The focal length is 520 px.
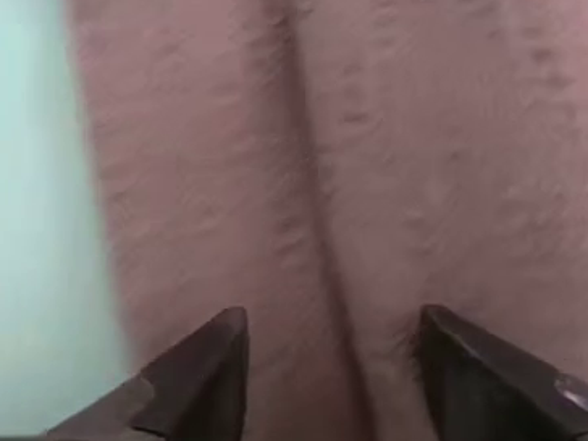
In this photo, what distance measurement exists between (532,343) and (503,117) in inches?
1.98

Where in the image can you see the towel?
(377, 189)

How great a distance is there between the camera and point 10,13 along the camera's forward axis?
0.447 feet

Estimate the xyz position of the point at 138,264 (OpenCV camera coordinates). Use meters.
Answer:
(-0.037, 0.010, 0.122)

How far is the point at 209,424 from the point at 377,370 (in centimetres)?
4.6

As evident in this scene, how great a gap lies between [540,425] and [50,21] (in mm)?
145

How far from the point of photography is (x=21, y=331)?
11.4cm

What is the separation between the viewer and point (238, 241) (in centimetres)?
12.3

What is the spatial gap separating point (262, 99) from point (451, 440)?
8.8cm

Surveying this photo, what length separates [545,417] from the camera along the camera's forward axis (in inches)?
2.45

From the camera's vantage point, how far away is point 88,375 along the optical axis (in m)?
0.115

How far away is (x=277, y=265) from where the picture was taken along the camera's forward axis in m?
0.120

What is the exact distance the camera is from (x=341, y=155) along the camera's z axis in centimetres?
12.1

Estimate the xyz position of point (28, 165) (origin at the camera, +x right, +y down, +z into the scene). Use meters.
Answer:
(-0.064, -0.013, 0.125)

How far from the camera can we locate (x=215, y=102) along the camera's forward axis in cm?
13.2
